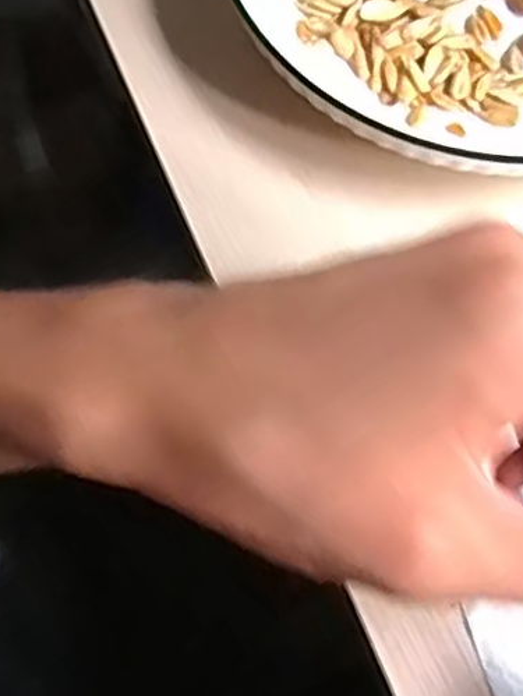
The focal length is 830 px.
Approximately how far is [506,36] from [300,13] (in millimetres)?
69

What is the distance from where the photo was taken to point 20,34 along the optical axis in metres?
0.879

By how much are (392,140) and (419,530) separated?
4.84 inches

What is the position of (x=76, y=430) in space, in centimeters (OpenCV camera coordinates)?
(-3.7, 1.6, 17.7)

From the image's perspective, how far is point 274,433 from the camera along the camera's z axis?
158mm

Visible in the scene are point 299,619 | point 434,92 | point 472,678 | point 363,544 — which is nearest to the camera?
point 363,544

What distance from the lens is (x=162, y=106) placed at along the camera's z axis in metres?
0.271

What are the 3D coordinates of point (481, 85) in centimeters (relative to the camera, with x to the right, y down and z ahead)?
(7.1, -8.4, 25.3)

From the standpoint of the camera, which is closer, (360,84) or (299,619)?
(360,84)

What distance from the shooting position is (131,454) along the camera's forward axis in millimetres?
174

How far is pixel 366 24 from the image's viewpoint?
0.852 feet

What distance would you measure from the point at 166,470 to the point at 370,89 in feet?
0.478

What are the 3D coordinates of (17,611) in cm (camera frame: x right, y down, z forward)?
(-11.5, 12.3, 42.7)

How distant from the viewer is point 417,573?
0.498ft

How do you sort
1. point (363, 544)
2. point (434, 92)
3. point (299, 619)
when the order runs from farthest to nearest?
point (299, 619) > point (434, 92) > point (363, 544)

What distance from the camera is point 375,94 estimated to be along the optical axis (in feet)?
0.838

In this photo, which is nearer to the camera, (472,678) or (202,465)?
(202,465)

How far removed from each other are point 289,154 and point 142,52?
6.5 centimetres

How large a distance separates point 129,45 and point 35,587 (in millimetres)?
271

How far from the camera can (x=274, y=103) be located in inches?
10.43

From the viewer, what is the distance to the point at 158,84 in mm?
275

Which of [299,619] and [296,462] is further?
[299,619]
